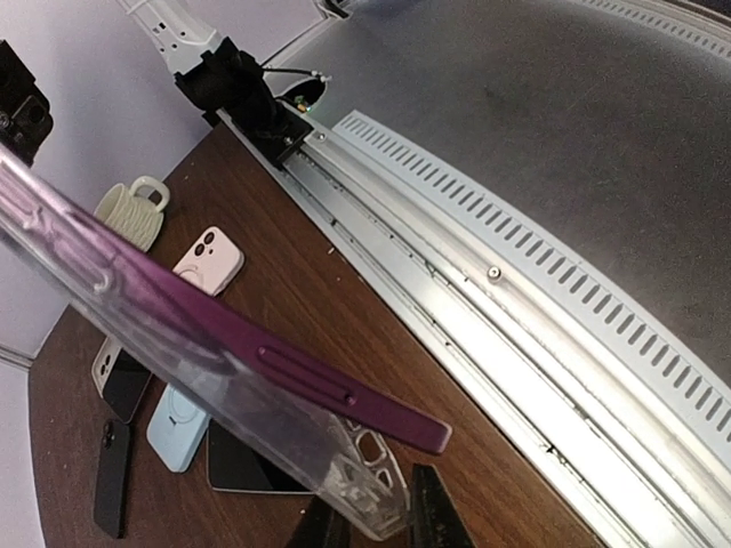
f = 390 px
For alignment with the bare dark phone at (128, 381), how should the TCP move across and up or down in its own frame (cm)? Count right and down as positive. [-30.3, 18.0]
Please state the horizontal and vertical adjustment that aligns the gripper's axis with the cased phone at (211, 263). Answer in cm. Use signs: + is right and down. [-18.6, 5.6]
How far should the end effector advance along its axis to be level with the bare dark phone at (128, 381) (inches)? 9.5
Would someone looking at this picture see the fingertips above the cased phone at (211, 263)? no
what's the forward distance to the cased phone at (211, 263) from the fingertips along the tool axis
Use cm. 31.1
